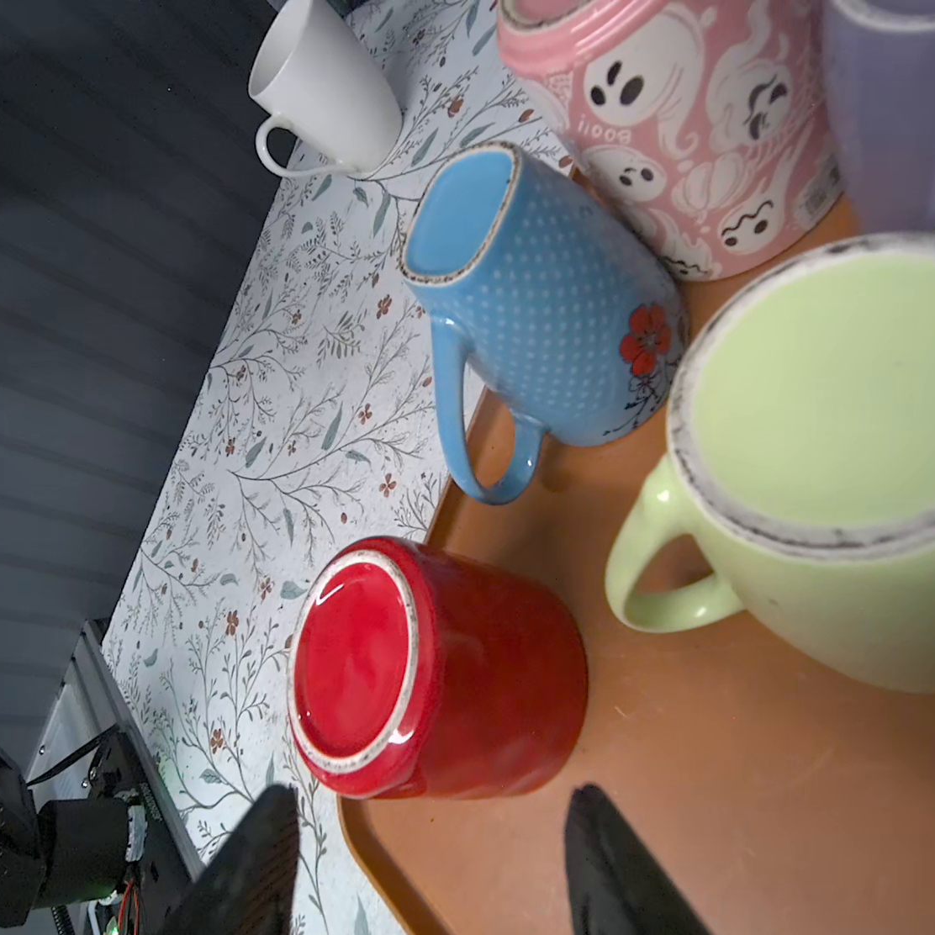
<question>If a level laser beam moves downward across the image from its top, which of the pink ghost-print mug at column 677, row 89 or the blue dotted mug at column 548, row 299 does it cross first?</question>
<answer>the pink ghost-print mug</answer>
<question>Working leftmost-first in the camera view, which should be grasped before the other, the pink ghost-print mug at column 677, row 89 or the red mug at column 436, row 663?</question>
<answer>the red mug</answer>
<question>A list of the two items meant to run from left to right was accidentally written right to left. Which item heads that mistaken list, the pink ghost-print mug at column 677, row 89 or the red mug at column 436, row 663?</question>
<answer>the pink ghost-print mug</answer>
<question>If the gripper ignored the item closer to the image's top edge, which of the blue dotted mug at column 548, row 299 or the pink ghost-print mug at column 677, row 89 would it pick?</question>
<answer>the blue dotted mug</answer>
